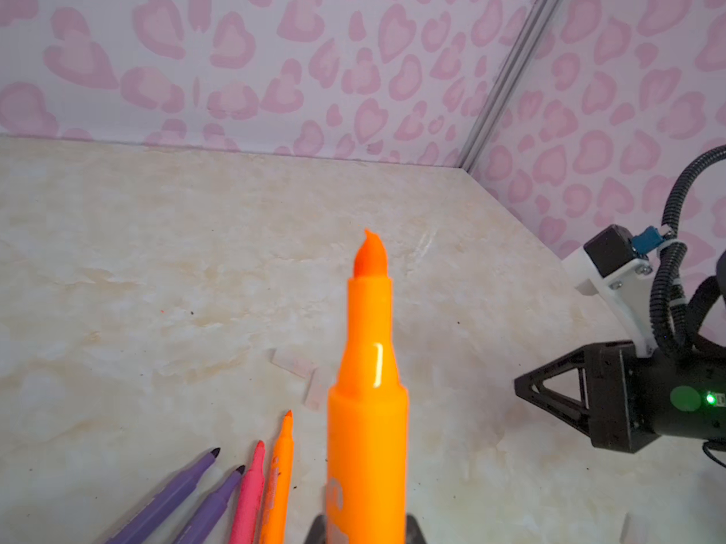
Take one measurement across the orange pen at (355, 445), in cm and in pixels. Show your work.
True size ≈ 1.4 cm
Endpoints: (328, 445), (407, 446)
Apparent size = √((407 - 328)² + (446 - 445)²) = 79 px
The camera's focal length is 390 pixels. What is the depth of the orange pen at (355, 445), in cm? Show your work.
Depth = focal length · true size / apparent size = 390 · 1.4 / 79 = 6.9 cm
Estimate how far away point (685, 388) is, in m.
0.242
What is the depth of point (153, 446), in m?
0.270
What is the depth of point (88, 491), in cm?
24.1
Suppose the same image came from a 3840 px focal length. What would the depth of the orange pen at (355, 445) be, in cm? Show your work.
Depth = focal length · true size / apparent size = 3840 · 1.4 / 79 = 68.1 cm
